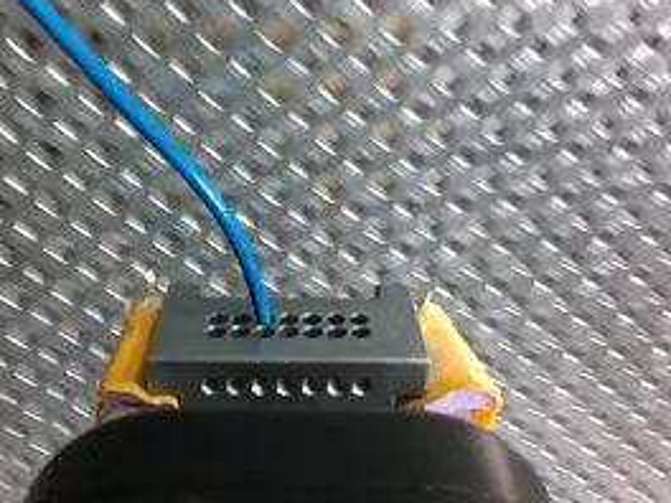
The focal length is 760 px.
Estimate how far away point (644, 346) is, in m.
0.337
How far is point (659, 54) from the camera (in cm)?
26.8
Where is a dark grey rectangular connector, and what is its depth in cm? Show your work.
Pixel: (339, 354)
Opposite edges: (153, 346), (423, 346)
Size in the image = 423 - 153 = 270 px
True size ≈ 4.0 cm
Distance from the camera = focal length * true size / size in the image = 760 * 4.0 / 270 = 11.3 cm
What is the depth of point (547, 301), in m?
0.320
